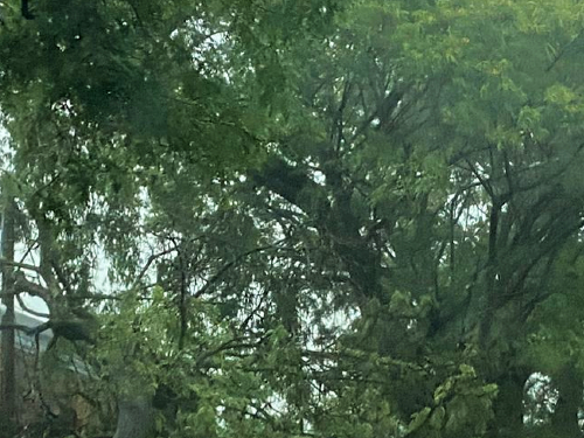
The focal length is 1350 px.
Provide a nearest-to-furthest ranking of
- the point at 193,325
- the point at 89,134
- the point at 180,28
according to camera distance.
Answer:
the point at 89,134, the point at 180,28, the point at 193,325

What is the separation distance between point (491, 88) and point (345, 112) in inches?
149

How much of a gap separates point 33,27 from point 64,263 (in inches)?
489

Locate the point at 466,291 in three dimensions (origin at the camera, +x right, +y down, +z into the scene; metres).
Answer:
(3.83, 1.60, 30.08)

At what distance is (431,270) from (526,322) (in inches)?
105

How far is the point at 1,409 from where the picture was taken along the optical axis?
974 inches

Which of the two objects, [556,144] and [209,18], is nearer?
[209,18]

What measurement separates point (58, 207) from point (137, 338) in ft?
32.5

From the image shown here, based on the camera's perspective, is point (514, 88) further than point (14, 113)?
Yes

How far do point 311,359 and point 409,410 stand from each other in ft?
12.0

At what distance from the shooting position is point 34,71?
38.5 feet

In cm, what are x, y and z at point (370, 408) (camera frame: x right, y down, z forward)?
(147, 355, 2538)

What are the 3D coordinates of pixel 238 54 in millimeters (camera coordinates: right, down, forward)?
(-592, -1821, 15000)

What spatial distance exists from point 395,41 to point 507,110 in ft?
8.25

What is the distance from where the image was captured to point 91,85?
11.6m

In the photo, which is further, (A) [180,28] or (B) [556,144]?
(B) [556,144]

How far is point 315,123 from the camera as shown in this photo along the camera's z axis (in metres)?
27.4

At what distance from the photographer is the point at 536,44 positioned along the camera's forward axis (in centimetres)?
2655

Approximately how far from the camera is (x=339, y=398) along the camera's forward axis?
2519 centimetres

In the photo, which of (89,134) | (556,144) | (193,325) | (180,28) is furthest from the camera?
(556,144)

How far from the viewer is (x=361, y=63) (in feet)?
88.7

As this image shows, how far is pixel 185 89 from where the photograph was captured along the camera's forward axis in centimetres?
1258

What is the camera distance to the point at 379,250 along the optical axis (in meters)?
29.8
